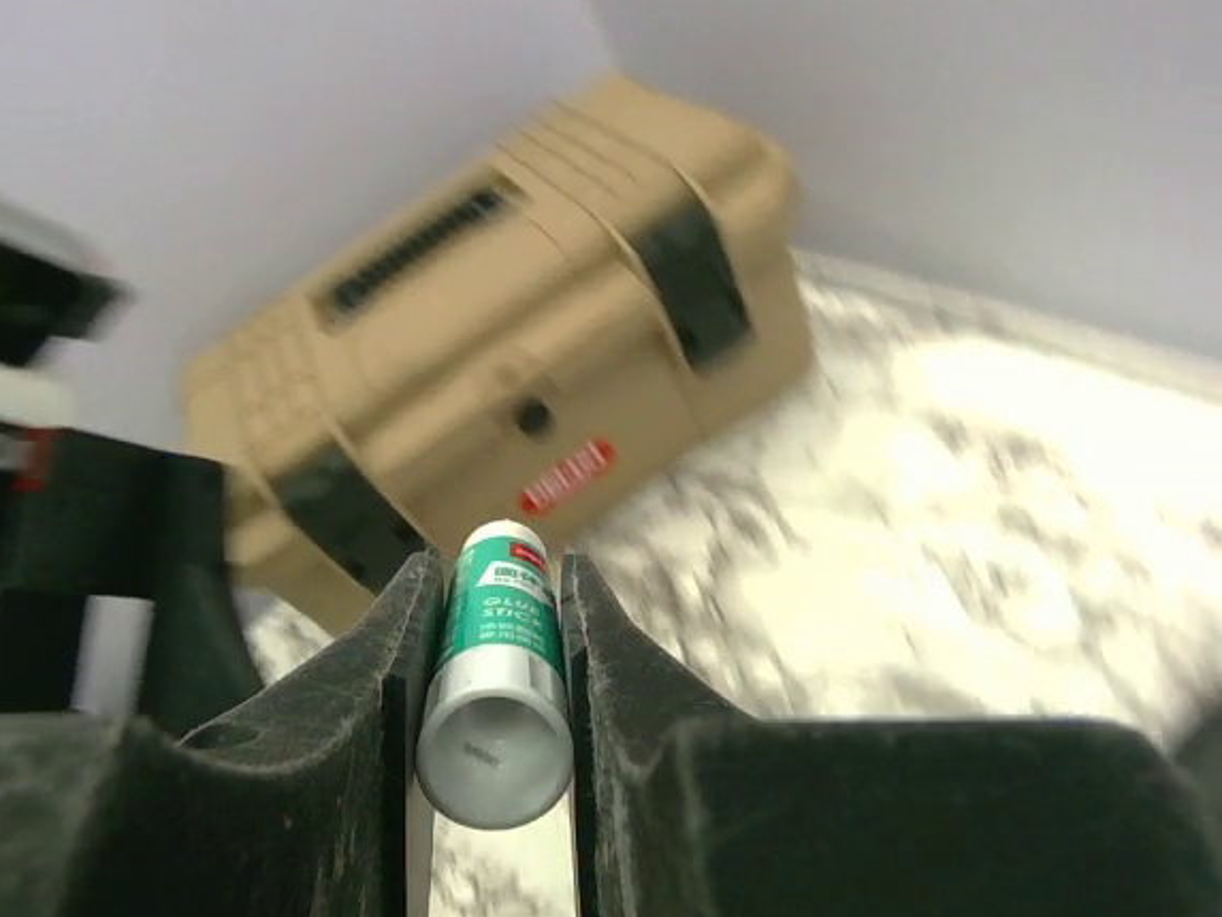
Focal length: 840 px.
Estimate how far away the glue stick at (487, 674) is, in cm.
10.7
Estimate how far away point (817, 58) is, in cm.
58.2
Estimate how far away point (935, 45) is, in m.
0.503
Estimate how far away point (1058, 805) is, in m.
0.031
